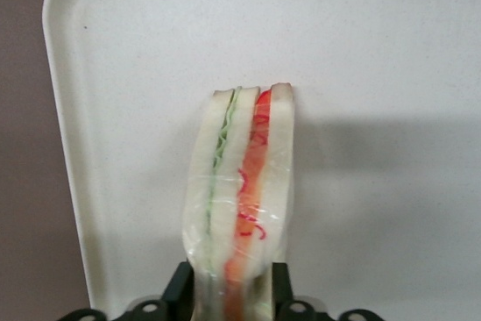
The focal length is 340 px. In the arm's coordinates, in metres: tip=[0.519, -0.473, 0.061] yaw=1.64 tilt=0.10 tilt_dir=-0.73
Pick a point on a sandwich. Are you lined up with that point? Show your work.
Sandwich: at (241, 219)
Spot straight below the gripper: (234, 279)
Error right in the image ≈ 0.005 m
Error up in the image ≈ 0.035 m
Image right, in the arm's axes = (cos(yaw), sin(yaw)) = (cos(1.64), sin(1.64)) = (-0.069, 0.998)
Image up, in the arm's axes = (-sin(yaw), cos(yaw)) = (-0.998, -0.069)
Move = error right × image right + error up × image up = 0.005 × (-0.069, 0.998) + 0.035 × (-0.998, -0.069) = (-0.035, 0.003) m
New position = tip + move = (0.519, -0.473) + (-0.035, 0.003) = (0.484, -0.470) m
Distance to move = √((-0.035)² + 0.003²) = 0.035 m
Lined up (within 0.02 m)? 0.035 ≥ 0.02, so no
